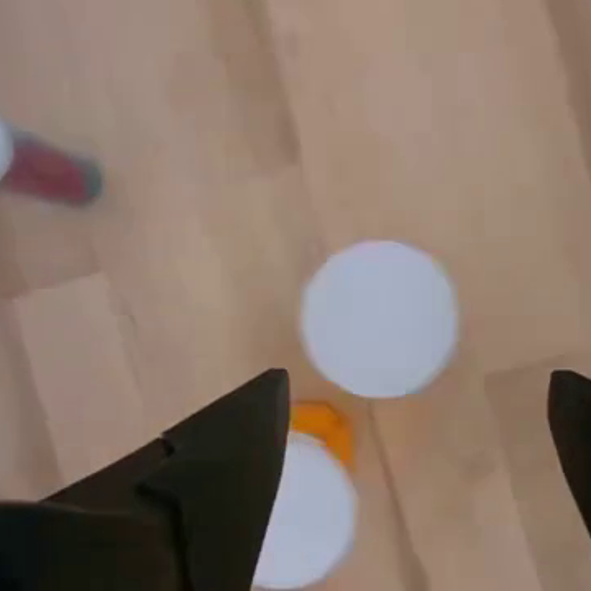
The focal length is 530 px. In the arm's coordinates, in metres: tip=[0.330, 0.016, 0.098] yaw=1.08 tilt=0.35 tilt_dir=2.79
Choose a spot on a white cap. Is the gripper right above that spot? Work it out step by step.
White cap: pixel (380, 320)
Spot straight below the gripper: (420, 363)
Error right in the picture ≈ -0.011 m
Error up in the picture ≈ 0.012 m
Picture right, in the arm's axes = (cos(yaw), sin(yaw)) = (cos(1.08), sin(1.08)) = (0.471, 0.882)
Picture up, in the arm's axes = (-sin(yaw), cos(yaw)) = (-0.882, 0.471)
Move = error right × picture right + error up × picture up = -0.011 × (0.471, 0.882) + 0.012 × (-0.882, 0.471) = (-0.016, -0.004) m
Target = tip + move = (0.330, 0.016) + (-0.016, -0.004) = (0.314, 0.012) m
Length of the move = √((-0.016)² + (-0.004)²) = 0.016 m
Lined up (within 0.02 m)? 0.016 < 0.02, so yes
